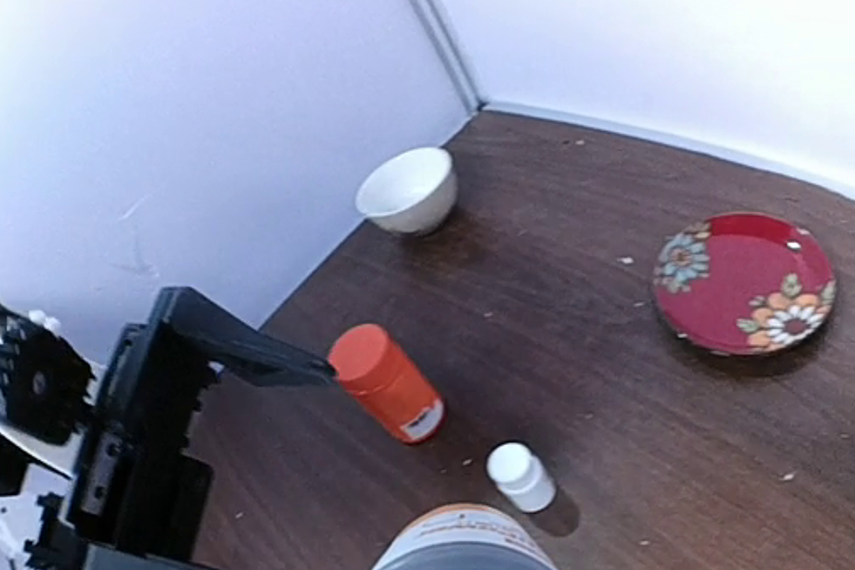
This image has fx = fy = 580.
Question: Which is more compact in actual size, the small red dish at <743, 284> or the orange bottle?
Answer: The orange bottle.

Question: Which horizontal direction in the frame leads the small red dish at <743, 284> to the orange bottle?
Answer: Left.

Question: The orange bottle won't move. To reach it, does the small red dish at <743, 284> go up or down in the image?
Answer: Down.

